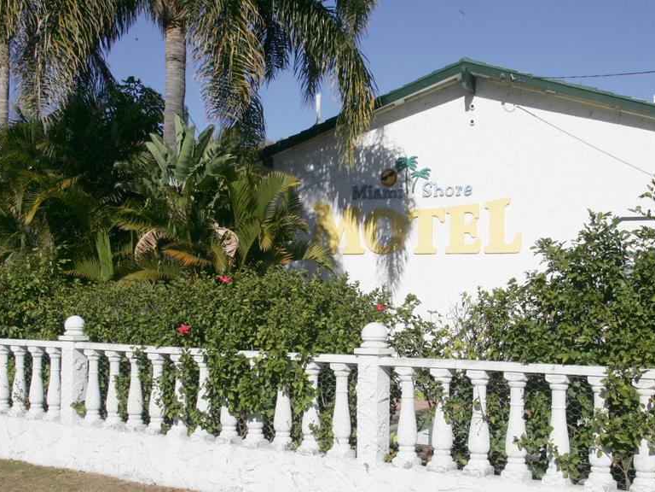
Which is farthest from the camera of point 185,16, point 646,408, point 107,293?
point 185,16

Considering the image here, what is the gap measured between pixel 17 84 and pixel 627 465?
10.9 m

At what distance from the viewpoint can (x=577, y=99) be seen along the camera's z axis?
10.5m

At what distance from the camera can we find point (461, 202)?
1159 cm

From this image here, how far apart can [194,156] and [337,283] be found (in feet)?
14.8

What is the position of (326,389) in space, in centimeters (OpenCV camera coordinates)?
(-1, 120, 641)

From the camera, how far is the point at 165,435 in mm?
7193

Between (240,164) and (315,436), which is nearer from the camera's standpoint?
(315,436)

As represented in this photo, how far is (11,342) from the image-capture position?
8692 mm

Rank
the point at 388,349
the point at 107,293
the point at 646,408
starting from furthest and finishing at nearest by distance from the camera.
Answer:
the point at 107,293 → the point at 388,349 → the point at 646,408

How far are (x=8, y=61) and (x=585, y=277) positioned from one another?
11.4 meters

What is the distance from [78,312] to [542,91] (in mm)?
6963

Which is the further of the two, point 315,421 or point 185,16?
point 185,16

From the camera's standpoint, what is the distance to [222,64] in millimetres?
10533

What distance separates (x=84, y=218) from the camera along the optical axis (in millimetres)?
10900

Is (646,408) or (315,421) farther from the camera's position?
(315,421)

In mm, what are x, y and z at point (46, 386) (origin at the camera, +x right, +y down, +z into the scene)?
(-3182, 1591, 8793)

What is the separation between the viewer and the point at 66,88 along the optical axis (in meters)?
10.9

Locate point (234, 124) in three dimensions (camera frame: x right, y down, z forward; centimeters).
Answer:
(-132, -174, 1097)

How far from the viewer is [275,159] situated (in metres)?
13.6

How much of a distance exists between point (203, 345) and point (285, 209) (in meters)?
4.59

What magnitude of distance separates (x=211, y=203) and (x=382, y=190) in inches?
128

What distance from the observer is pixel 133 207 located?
430 inches
